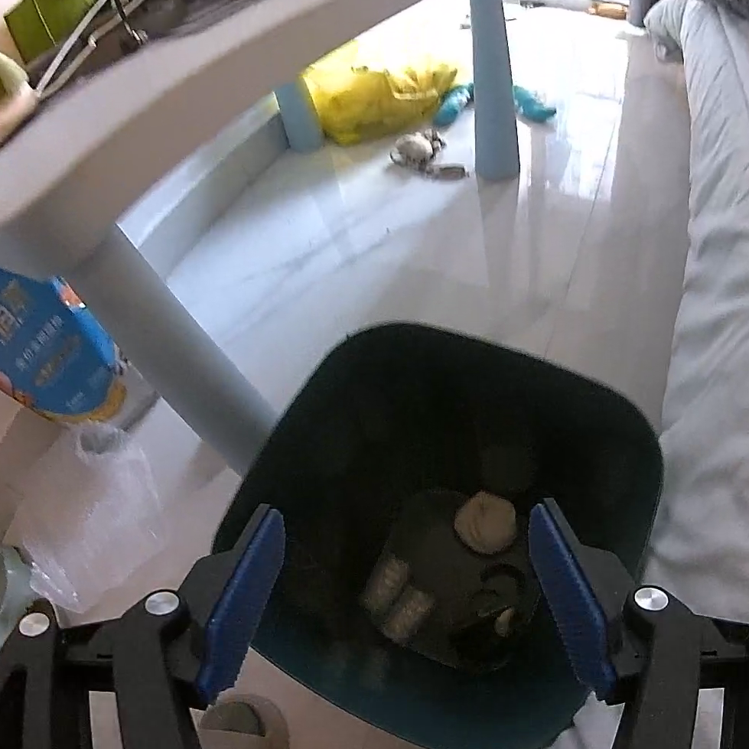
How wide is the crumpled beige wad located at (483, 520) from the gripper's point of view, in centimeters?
about 6.5 cm

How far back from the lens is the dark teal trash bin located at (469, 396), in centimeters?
about 33.7 cm

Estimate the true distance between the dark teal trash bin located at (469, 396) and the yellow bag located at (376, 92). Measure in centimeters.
about 81.7 cm

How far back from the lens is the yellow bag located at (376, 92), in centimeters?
about 85.2 cm

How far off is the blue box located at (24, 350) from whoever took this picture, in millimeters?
about 470 mm

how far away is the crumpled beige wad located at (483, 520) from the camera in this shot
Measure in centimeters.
about 46.9 cm

